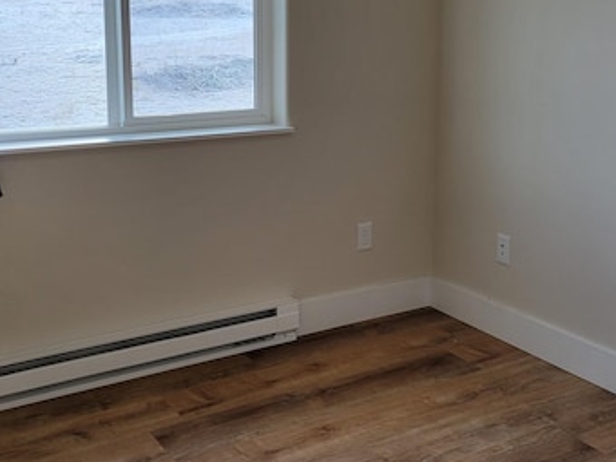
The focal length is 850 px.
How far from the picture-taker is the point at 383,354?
10.9 feet

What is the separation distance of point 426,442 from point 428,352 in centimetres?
69

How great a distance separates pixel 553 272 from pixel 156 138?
153 cm

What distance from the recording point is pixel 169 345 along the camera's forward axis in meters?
3.16

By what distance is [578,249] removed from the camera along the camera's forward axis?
3028mm

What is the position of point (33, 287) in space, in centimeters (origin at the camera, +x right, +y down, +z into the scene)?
(-91, 18, 293)

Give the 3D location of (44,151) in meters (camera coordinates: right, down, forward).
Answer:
(-0.85, -0.26, 2.82)

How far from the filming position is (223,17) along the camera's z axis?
3126 millimetres

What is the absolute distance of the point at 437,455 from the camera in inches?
102

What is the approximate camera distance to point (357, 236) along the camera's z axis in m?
3.56

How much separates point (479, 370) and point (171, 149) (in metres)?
1.38

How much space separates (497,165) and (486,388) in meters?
0.89

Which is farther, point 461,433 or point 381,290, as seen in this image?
point 381,290

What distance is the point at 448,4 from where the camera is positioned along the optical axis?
3.45m

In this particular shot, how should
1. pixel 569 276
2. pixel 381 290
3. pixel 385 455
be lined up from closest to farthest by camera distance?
pixel 385 455 < pixel 569 276 < pixel 381 290

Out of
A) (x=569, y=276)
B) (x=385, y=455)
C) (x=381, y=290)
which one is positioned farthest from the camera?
(x=381, y=290)

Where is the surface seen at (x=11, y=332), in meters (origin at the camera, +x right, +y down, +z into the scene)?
(-0.97, 0.33, 2.94)

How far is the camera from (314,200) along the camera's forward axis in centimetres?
342

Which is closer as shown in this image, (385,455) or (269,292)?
(385,455)

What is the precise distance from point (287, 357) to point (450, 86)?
4.27 feet

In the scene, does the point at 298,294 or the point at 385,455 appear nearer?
the point at 385,455

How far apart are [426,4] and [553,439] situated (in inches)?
71.1

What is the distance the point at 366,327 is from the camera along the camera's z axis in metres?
3.58
